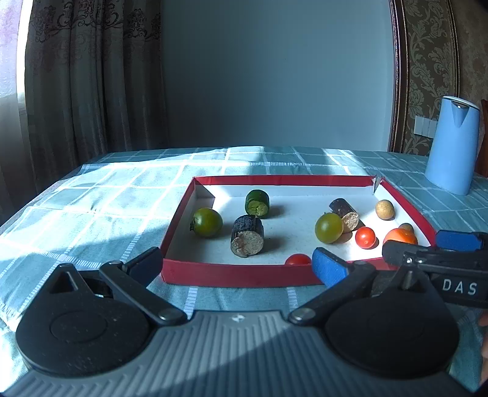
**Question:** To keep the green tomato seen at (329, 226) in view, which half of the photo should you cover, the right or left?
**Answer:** left

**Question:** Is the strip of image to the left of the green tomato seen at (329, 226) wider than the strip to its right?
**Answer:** yes

